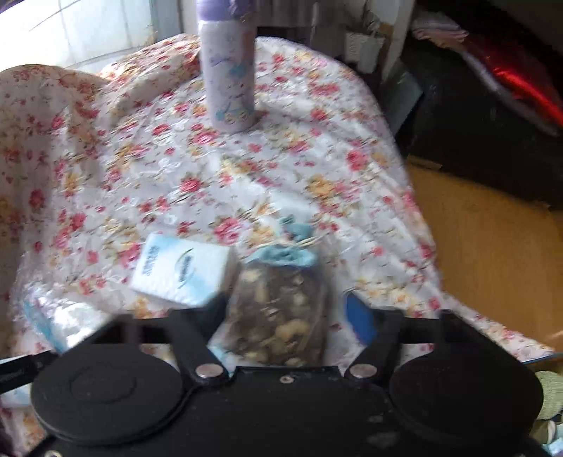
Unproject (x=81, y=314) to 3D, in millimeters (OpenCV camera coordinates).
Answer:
(-158, 63, 148)

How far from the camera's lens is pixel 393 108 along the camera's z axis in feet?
2.52

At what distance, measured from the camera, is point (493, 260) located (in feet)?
2.17

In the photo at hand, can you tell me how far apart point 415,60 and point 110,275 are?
3.194ft

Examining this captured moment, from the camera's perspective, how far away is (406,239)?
23.4 cm

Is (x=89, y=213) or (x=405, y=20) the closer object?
(x=89, y=213)

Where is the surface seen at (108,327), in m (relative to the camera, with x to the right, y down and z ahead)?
(-0.064, 0.034, 0.073)

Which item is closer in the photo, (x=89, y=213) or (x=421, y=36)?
(x=89, y=213)

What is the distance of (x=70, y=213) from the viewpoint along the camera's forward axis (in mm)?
222

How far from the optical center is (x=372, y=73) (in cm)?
74.5

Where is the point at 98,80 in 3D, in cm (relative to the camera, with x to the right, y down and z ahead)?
(-33.9, -27.4, 32.1)

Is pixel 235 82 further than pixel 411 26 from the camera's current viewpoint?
No

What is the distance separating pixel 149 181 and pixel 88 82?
0.29 m

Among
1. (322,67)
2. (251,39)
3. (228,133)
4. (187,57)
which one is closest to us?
(251,39)

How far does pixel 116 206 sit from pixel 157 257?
10.8cm

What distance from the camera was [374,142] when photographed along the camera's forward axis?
0.988 feet

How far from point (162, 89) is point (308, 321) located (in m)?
0.40

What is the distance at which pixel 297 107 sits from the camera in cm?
32.6

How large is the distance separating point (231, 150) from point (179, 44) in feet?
1.13

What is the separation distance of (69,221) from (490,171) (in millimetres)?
1144

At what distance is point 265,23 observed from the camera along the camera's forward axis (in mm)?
509

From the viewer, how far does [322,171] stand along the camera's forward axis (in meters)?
0.26

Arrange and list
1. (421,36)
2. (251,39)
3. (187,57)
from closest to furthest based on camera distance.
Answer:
1. (251,39)
2. (187,57)
3. (421,36)
